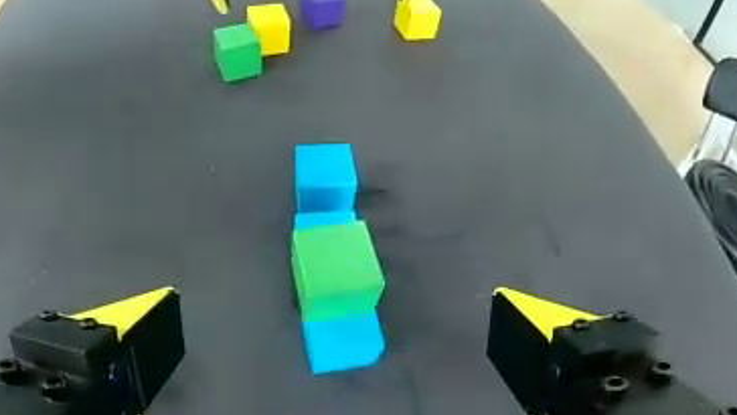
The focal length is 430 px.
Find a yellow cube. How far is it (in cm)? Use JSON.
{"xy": [268, 19], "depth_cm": 32.5}
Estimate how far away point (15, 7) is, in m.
0.365
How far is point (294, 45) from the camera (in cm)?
35.5
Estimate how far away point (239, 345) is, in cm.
18.2
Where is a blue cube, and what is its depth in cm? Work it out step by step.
Pixel: (326, 181)
Edge pixels: (296, 178), (357, 178)
Apparent span = 357 - 296 = 61 px
Actual span ≈ 3.2 cm
Depth = focal length * actual span / apparent span = 430 * 3.2 / 61 = 22.6 cm
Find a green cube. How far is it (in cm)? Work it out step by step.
Pixel: (335, 262)
Edge pixels: (294, 277), (380, 263)
Apparent span = sqrt((380 - 294)^2 + (277 - 263)^2) = 87 px
Actual span ≈ 3.3 cm
Depth = focal length * actual span / apparent span = 430 * 3.3 / 87 = 16.3 cm
